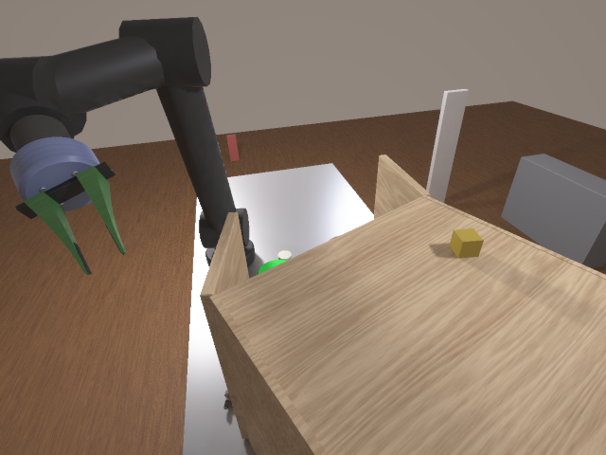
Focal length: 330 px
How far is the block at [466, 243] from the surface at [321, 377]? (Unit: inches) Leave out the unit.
8.6

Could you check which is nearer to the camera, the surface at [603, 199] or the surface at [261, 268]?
surface at [261, 268]

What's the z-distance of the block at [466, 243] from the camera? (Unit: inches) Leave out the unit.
14.4

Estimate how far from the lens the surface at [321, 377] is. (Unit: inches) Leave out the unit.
10.4

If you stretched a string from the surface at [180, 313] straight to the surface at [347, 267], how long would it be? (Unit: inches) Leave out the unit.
72.4

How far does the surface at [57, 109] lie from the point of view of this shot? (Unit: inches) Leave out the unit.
15.8

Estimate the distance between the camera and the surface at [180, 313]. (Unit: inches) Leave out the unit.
77.7

